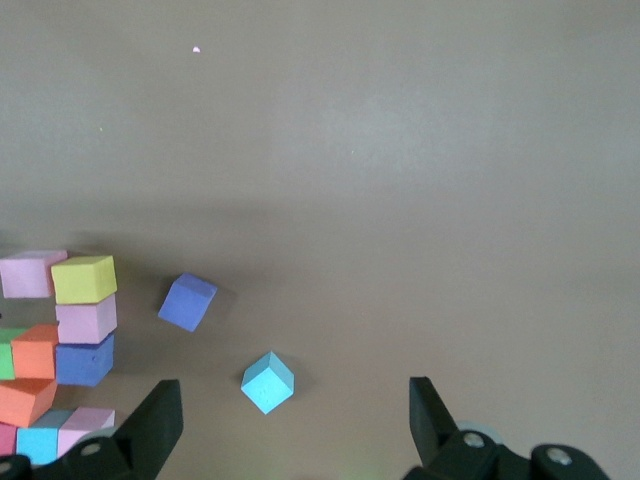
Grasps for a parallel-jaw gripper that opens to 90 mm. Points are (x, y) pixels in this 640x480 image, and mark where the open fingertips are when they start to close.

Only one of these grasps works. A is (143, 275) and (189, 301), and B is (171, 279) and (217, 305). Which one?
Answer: B

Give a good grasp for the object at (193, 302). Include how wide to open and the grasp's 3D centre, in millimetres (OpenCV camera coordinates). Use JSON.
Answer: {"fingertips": [[166, 289], [213, 312]], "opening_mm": 81, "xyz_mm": [-207, 93, 606]}

